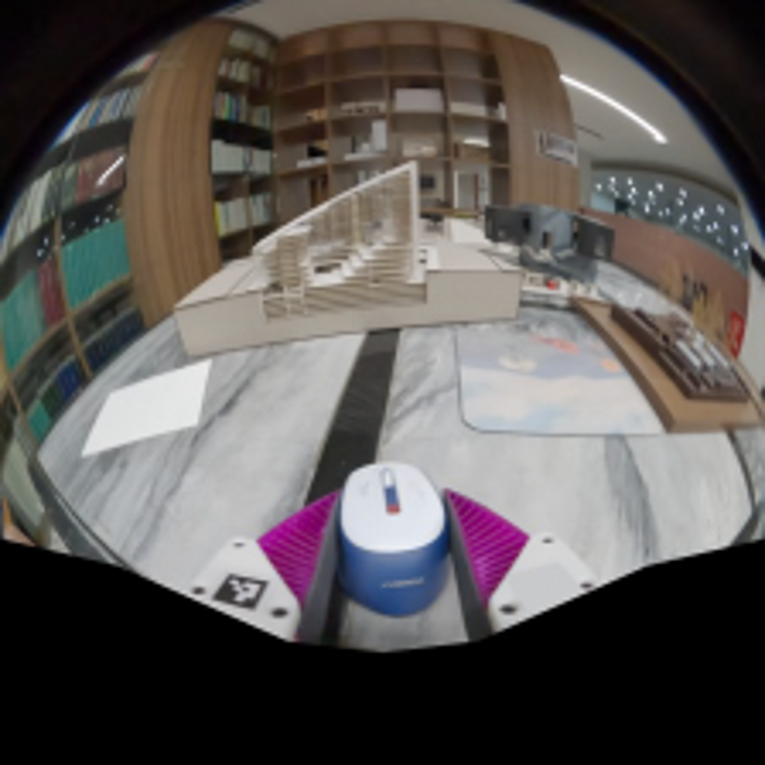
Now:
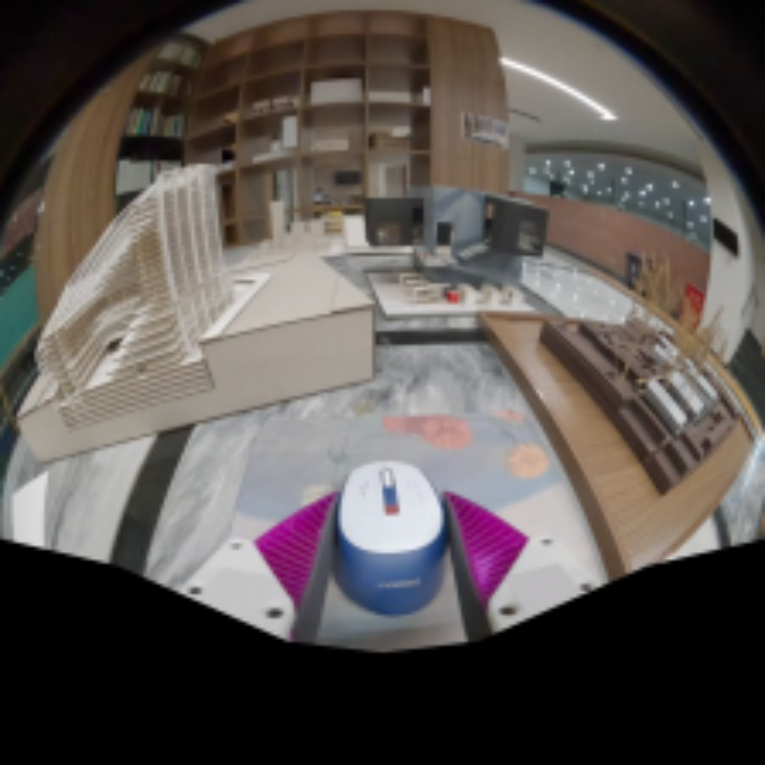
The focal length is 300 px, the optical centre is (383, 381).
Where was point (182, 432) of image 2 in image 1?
[390, 332]
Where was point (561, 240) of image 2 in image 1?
[626, 259]
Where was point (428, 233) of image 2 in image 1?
[534, 238]
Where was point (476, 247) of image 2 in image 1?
[566, 251]
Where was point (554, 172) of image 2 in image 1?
[619, 190]
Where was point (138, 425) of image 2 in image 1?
[352, 322]
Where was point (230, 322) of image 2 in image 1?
[439, 265]
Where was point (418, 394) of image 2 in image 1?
[544, 329]
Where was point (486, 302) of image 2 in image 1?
[574, 290]
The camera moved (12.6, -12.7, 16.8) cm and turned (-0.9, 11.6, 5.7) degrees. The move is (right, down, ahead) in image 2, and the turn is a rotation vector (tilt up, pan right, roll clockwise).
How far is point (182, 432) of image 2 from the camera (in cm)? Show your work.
Match in image 1: (390, 332)
Lens distortion: too large to triangulate
Depth ≈ 25.5 cm
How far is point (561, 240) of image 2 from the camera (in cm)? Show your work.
Match in image 1: (626, 259)
Lens distortion: too large to triangulate
Depth ≈ 484.5 cm
